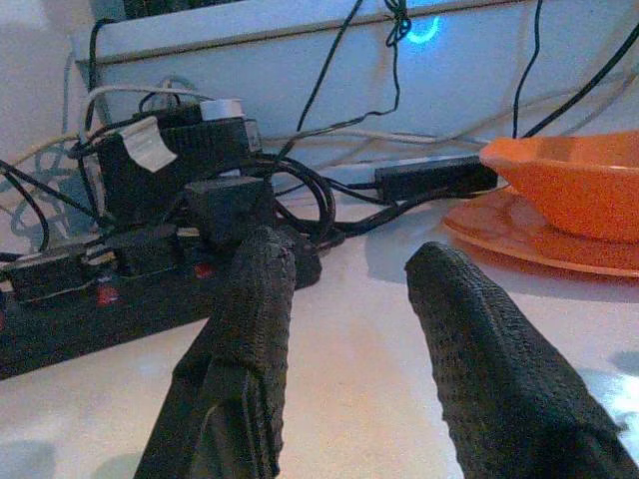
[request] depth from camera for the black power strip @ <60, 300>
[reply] 22.7 cm
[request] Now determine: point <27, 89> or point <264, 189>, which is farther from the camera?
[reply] point <27, 89>
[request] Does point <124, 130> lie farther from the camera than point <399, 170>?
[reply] no
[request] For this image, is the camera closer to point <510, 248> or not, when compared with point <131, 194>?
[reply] yes
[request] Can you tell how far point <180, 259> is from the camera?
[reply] 25.9 cm
